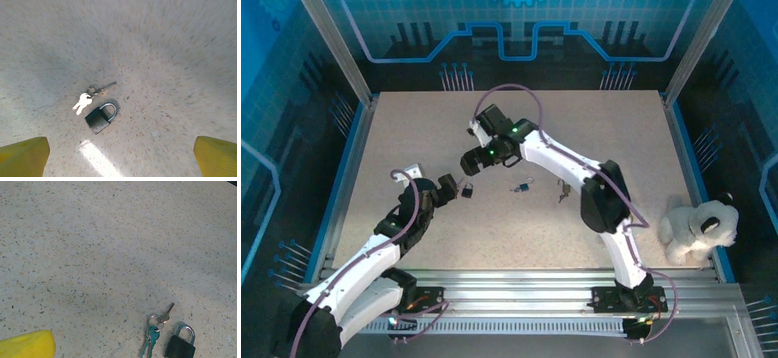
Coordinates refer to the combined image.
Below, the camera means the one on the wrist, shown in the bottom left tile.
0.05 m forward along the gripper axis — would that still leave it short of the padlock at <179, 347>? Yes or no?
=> Yes.
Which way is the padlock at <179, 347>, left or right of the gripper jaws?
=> Should be right.
